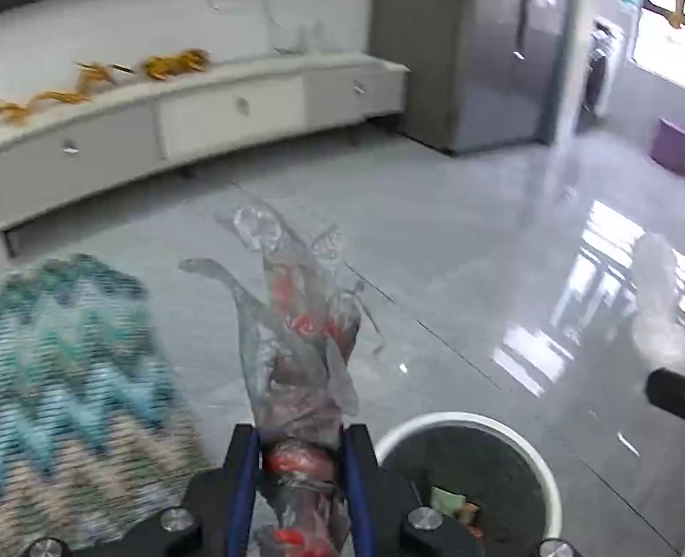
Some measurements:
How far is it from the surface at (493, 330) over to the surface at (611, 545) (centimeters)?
Estimated: 60.4 centimeters.
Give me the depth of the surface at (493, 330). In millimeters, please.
It's 1063 millimeters away.
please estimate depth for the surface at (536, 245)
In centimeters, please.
Somewhere near 142.8 centimeters.
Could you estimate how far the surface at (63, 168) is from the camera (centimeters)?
Somewhere near 116.5 centimeters.
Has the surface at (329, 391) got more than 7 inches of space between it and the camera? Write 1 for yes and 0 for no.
0
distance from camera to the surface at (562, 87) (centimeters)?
Around 221.9 centimeters.
